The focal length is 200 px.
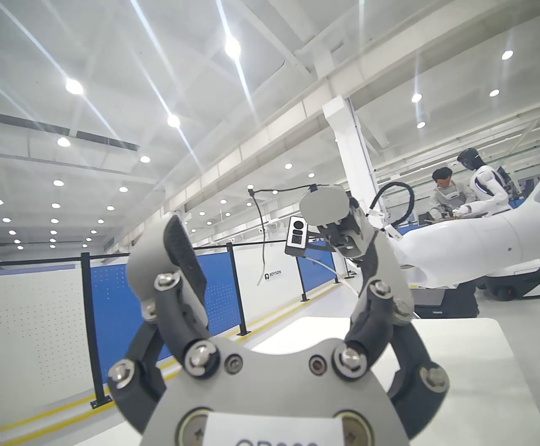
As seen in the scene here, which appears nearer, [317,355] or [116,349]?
[317,355]

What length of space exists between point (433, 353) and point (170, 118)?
15.611 feet

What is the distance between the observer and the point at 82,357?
1.379 meters

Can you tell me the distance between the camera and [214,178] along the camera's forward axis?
544.6cm

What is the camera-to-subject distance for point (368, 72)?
10.485ft

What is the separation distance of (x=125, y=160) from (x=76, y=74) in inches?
78.83

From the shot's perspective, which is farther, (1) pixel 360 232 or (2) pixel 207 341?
(1) pixel 360 232

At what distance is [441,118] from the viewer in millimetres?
4558

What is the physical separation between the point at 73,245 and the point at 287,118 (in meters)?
7.763

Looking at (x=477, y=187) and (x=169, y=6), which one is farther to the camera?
(x=169, y=6)

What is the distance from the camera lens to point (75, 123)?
135.18 inches

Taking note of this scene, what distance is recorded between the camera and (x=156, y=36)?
262.5 cm

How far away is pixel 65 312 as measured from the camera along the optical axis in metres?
1.367

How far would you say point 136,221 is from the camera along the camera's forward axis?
6532 millimetres

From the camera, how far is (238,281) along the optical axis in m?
2.691

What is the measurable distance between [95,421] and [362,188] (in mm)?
4306

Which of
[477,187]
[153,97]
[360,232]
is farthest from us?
[153,97]

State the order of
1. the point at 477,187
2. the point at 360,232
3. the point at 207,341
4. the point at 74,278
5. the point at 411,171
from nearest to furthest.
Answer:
the point at 207,341, the point at 360,232, the point at 74,278, the point at 477,187, the point at 411,171

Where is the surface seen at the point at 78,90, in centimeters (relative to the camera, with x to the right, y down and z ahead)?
(-313.5, -212.0, 295.1)

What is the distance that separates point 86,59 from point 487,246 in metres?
4.501

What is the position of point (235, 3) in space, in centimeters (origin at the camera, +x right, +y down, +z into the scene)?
(-52.8, -294.1, 249.7)

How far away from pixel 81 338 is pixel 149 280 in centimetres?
209.2

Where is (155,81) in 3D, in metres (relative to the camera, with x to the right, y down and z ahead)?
(-1.954, -2.336, 3.174)
